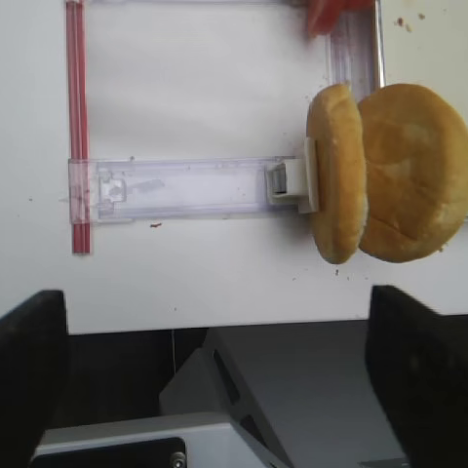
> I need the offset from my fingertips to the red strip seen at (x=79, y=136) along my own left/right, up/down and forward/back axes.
left 0.083 m, up 0.006 m and forward 0.189 m
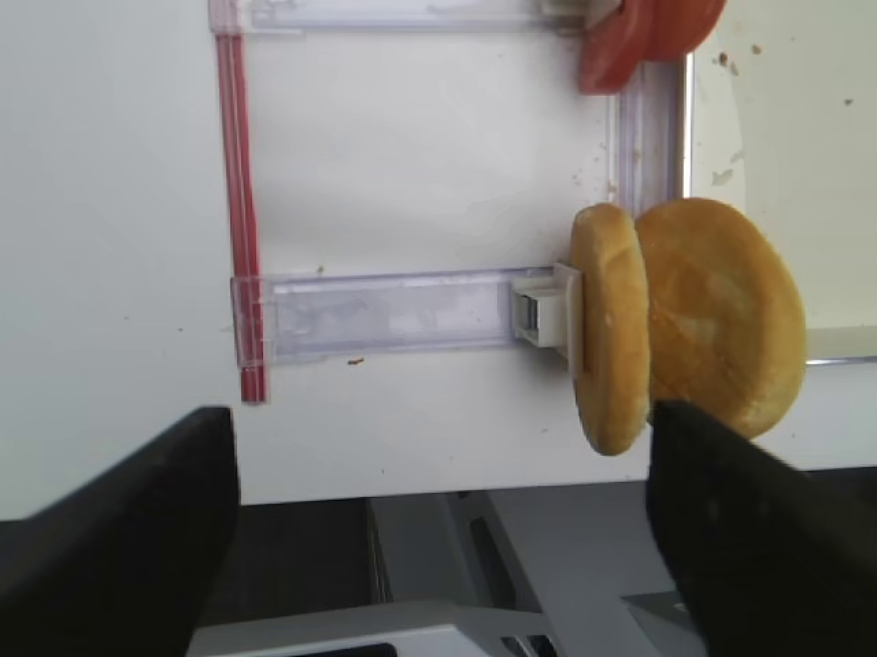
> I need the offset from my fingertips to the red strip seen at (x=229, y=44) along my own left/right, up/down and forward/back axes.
left 0.085 m, up 0.066 m and forward 0.193 m
